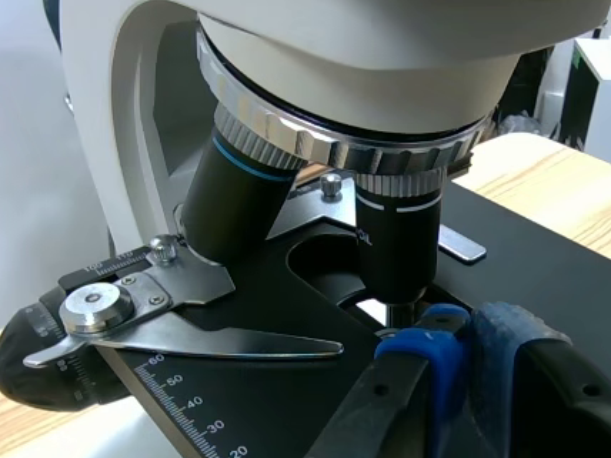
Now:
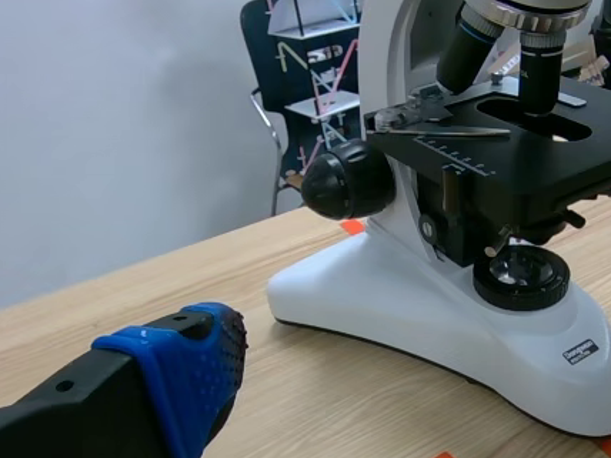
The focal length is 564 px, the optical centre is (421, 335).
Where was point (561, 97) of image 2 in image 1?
[445, 242]
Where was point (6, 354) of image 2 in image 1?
out of view
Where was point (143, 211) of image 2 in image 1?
out of view
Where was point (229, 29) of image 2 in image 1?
[34, 11]
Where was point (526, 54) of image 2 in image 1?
[366, 204]
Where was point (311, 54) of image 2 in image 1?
hidden
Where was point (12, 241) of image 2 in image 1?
out of view
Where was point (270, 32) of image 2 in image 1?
hidden
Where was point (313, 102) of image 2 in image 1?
hidden
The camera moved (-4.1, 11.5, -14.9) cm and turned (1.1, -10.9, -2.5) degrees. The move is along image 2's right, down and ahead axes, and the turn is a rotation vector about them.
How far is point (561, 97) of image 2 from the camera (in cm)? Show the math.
Match in image 1: (445, 242)
Lens distortion: small
Without the rotation = (445, 242) rotated by (-1.1, 10.9, 2.5) degrees = (558, 254)
Parallax in y = 254 - 97 = 157 px
Pixels from centre = 254 - 335 = -81 px
Depth = (focal length * move down - pixels from centre * move ahead) / parallax = (564 * 11.5 - (-81) * (-14.9)) / 157 = (6486 - 1206.9) / 157 = 5279.1 / 157 = 33.6 cm
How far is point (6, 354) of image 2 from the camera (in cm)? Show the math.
Match in image 1: out of view, so can't triangulate
Depth ~ 47.8 cm
